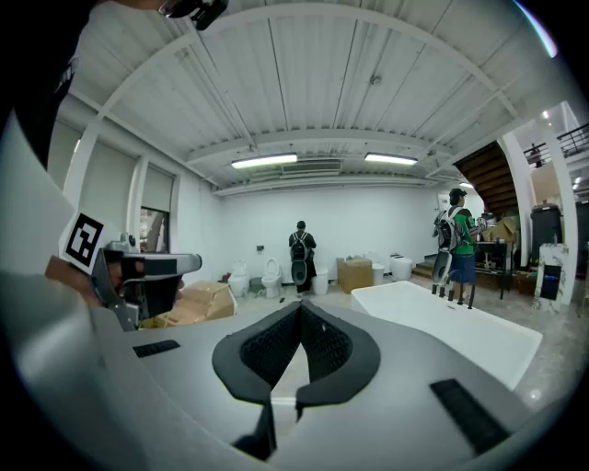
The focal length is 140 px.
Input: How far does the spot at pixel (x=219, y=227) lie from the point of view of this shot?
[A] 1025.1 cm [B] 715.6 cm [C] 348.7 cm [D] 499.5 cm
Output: [C] 348.7 cm
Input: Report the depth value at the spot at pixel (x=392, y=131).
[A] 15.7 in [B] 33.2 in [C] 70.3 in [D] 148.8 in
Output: [C] 70.3 in
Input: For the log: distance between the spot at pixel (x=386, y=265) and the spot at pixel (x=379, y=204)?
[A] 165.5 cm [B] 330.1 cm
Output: [A] 165.5 cm
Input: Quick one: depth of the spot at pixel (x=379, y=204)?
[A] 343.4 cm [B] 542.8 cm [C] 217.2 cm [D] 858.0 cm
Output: [A] 343.4 cm
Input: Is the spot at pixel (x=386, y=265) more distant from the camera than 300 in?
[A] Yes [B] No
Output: [B] No
